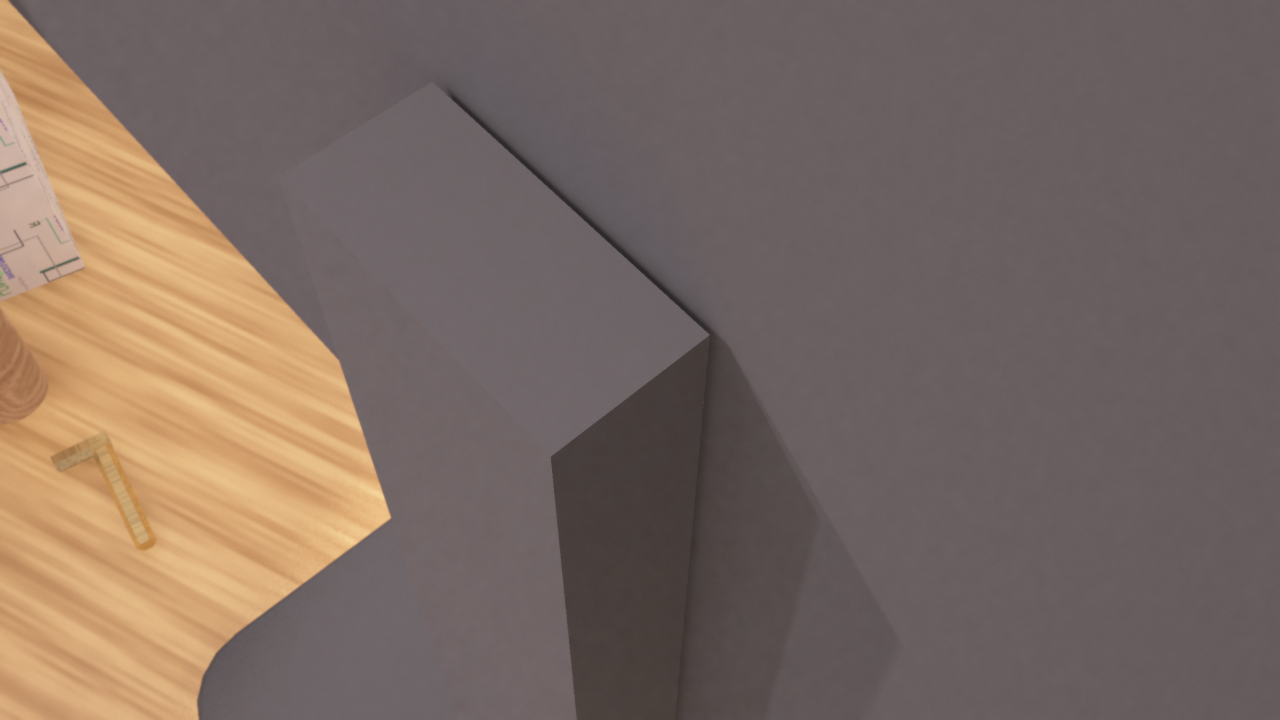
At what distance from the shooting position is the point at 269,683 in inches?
16.65

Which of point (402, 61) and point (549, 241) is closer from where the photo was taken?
point (549, 241)

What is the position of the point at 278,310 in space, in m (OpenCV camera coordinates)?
(-0.131, -0.018, 0.507)

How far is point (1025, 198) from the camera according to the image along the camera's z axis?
0.111m

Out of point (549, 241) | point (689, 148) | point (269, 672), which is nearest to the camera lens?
point (689, 148)

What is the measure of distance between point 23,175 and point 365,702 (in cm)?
21.2

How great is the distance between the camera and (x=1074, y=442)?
0.125m

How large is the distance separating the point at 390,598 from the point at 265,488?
0.214 feet

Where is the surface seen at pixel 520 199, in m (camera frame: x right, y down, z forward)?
(-0.015, -0.021, 0.179)

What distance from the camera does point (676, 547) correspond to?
8.47 inches

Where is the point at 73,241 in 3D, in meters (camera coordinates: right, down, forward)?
(-0.210, -0.044, 0.518)

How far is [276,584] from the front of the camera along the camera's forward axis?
0.451 metres

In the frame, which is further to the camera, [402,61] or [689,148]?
[402,61]

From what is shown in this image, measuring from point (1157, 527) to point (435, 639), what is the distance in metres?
0.219

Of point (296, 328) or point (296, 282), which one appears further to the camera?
point (296, 328)

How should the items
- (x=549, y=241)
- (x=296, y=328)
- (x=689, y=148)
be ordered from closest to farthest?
(x=689, y=148)
(x=549, y=241)
(x=296, y=328)

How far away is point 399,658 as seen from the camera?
42.7cm

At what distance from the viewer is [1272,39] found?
8.5 centimetres

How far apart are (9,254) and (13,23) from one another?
0.143 meters

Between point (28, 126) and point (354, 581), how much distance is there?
24.9 centimetres

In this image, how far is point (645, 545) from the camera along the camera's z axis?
0.670ft

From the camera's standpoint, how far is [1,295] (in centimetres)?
50.6

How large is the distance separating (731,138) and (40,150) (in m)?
0.477
